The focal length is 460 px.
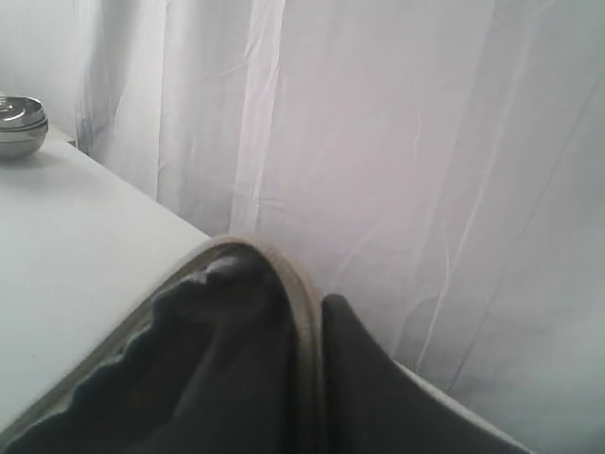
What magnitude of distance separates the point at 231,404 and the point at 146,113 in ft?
2.953

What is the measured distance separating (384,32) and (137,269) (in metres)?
0.432

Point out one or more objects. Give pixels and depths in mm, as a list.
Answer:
- white table (65,217): 694 mm
- metal bowl (22,123): 806 mm

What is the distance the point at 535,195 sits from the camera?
19.54 inches

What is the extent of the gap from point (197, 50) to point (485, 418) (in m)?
0.679

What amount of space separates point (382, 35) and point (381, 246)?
268mm

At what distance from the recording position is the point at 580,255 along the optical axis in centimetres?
48.5

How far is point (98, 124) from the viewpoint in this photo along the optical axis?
1.027 meters

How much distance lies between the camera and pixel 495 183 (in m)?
0.518

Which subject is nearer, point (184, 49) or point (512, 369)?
point (512, 369)

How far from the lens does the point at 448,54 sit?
51.4 centimetres

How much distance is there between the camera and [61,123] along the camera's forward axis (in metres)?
1.121

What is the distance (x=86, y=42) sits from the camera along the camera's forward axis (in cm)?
96.7

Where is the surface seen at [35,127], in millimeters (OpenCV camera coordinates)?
(-465, -138, 822)

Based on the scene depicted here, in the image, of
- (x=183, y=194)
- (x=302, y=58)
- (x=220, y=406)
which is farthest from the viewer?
(x=183, y=194)

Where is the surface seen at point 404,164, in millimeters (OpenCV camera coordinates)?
(127, -52, 578)

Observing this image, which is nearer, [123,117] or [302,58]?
[302,58]

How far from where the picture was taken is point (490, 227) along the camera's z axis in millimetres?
534
